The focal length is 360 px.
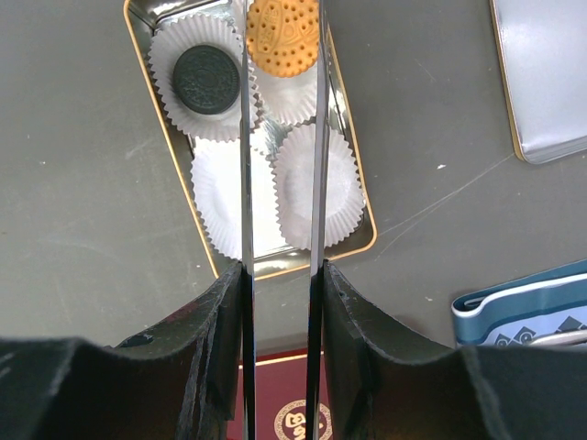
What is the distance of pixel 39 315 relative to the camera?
11.98 inches

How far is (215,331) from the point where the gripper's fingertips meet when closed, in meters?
0.068

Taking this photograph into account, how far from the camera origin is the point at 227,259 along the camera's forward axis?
0.259 m

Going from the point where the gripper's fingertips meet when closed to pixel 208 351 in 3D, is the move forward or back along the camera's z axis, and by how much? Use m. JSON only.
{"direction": "back", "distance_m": 0.077}

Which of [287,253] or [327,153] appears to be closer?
[327,153]

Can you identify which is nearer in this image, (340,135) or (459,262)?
(340,135)

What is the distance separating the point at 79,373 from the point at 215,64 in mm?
246

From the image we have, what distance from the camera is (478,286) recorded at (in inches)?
12.08

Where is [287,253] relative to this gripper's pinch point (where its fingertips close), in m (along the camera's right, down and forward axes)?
(-0.001, 0.004, 0.137)

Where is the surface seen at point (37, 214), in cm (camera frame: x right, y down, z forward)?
(-20.5, -0.7, 28.4)

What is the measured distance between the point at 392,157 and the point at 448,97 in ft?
0.197

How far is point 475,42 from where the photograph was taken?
0.261 metres

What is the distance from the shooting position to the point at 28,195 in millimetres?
280

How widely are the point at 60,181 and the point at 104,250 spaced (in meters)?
0.063

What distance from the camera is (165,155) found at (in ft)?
0.903

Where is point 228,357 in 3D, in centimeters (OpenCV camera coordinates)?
(-1.7, 3.6, 9.5)

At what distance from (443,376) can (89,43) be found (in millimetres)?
307

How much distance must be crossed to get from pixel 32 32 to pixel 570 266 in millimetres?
459

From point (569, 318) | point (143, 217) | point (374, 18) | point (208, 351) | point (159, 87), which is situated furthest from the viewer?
point (569, 318)

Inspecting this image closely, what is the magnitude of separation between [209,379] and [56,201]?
274 mm

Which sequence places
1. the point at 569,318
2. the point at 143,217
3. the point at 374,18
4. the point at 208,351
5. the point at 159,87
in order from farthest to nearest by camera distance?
the point at 569,318
the point at 143,217
the point at 374,18
the point at 159,87
the point at 208,351

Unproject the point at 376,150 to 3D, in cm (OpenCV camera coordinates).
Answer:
(6.4, -5.6, 27.8)

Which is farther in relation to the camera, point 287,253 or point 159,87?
point 287,253

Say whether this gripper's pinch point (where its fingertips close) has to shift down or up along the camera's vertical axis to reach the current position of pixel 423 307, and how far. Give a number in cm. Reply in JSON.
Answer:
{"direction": "down", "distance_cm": 5.3}

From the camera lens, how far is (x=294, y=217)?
27.3 cm

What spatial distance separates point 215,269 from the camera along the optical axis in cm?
24.9

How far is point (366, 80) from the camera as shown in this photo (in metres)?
0.265
